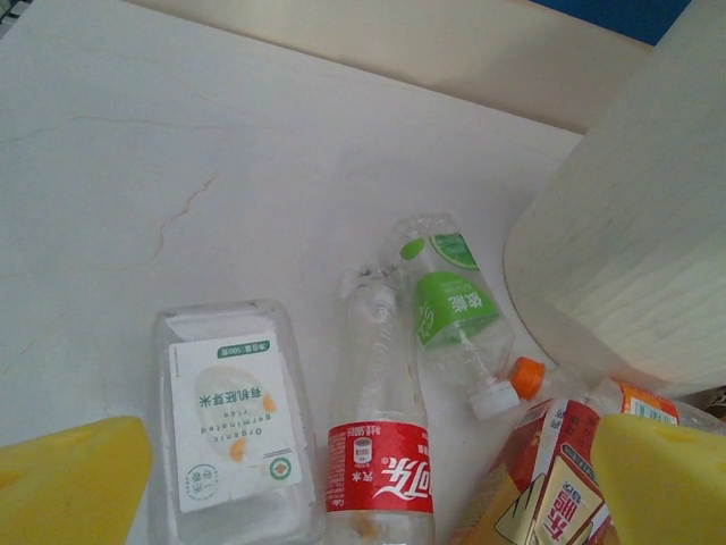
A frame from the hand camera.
Increasing the gripper's distance from the green-labelled bottle located at x=454, y=308 requires a lateral move to the left.
Toward the green-labelled bottle located at x=454, y=308, the red-labelled bottle located at x=380, y=455 must move in the image in this vertical direction: up.
